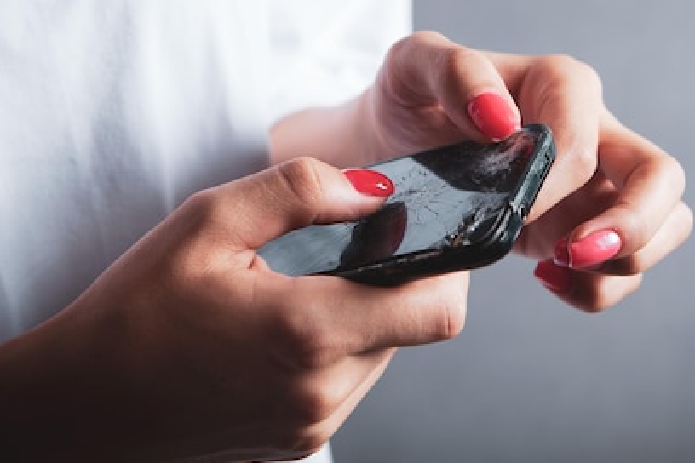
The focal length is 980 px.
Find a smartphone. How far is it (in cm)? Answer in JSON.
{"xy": [428, 213], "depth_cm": 32.7}
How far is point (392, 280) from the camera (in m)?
0.31
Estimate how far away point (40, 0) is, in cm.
36.5
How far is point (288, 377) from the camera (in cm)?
31.2
